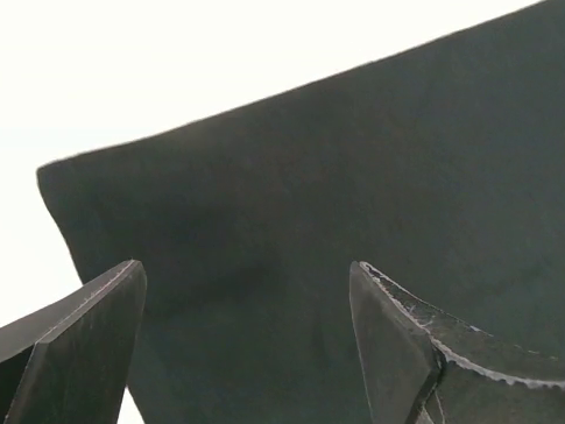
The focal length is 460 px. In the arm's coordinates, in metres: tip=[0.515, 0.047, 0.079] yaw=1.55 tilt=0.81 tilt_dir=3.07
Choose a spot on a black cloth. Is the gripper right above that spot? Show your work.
Black cloth: pixel (464, 162)
Spot straight below the gripper: (244, 244)
Gap right in the image ~ 0.106 m
Gap up in the image ~ 0.039 m
Image right, in the arm's axes = (cos(yaw), sin(yaw)) = (cos(1.55), sin(1.55)) = (0.021, 1.000)
Image up, in the arm's axes = (-sin(yaw), cos(yaw)) = (-1.000, 0.021)
Move = gap right * image right + gap up * image up = 0.106 * (0.021, 1.000) + 0.039 * (-1.000, 0.021) = (-0.037, 0.107) m
Goal = tip + move = (0.515, 0.047) + (-0.037, 0.107) = (0.478, 0.154) m
Distance to move = sqrt((-0.037)**2 + 0.107**2) = 0.113 m
Lined up (within 0.02 m)? 0.113 >= 0.02, so no
